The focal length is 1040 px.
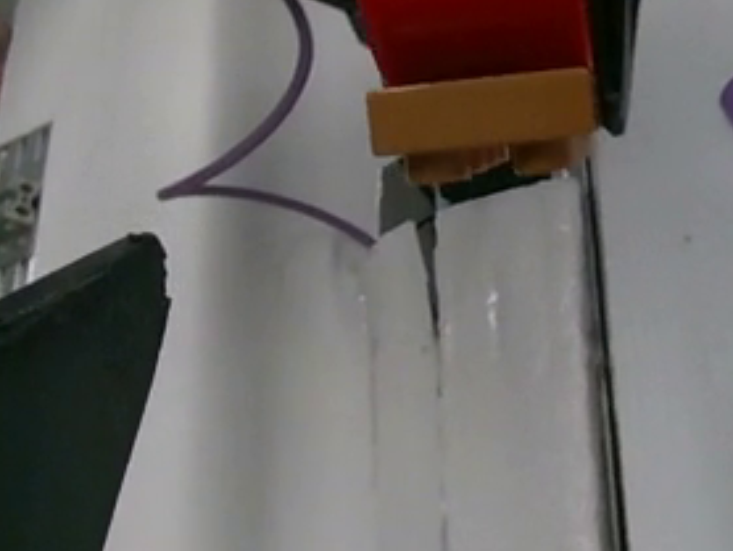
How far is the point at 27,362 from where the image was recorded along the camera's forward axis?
113 millimetres

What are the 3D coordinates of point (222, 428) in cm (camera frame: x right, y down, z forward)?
(-8.8, 9.3, 68.2)

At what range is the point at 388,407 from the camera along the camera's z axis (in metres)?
0.591

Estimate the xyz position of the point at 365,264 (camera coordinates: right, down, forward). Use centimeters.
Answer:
(0.0, -0.7, 63.0)

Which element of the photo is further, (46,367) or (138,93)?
(138,93)

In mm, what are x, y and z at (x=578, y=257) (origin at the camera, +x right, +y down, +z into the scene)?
(107, -9, 518)

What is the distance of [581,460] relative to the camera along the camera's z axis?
1.608ft

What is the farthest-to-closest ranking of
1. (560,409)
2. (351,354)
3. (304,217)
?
(304,217)
(351,354)
(560,409)

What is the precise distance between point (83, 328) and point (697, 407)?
15.14 inches

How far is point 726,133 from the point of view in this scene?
0.482 metres

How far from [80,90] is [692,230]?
598 mm

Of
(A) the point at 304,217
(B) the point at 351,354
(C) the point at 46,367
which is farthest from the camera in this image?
(A) the point at 304,217

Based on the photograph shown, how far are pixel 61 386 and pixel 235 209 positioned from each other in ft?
2.014

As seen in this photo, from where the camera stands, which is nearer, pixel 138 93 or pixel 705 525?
pixel 705 525

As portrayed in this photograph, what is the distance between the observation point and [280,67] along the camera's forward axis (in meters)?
0.733

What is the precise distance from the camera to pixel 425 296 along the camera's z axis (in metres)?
0.586

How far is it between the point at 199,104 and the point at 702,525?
492 mm

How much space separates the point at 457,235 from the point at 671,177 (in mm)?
128

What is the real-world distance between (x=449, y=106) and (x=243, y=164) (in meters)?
0.605

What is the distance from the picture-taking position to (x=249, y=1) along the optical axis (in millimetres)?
780

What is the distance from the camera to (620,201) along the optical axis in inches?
20.19

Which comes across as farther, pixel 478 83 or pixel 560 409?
pixel 560 409

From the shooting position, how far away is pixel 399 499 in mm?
569
